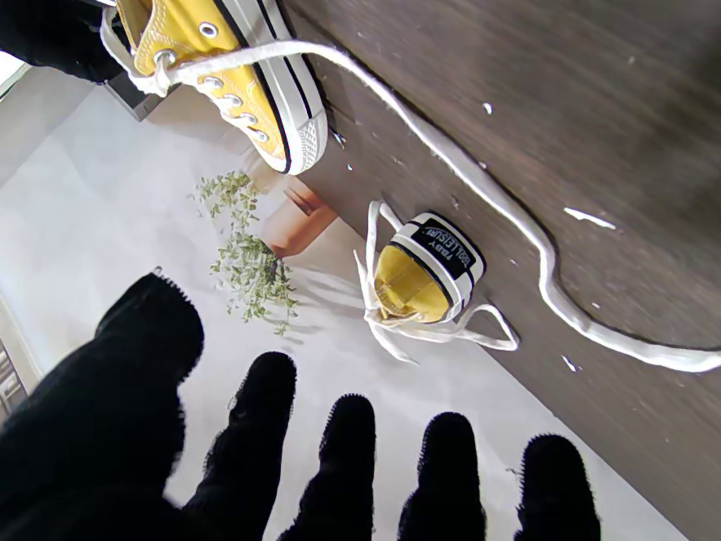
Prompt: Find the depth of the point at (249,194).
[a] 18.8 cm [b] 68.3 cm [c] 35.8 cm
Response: [b] 68.3 cm

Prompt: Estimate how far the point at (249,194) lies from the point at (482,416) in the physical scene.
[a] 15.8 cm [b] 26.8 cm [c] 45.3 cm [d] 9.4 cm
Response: [c] 45.3 cm

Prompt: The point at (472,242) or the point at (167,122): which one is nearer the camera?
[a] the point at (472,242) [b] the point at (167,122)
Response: [a] the point at (472,242)

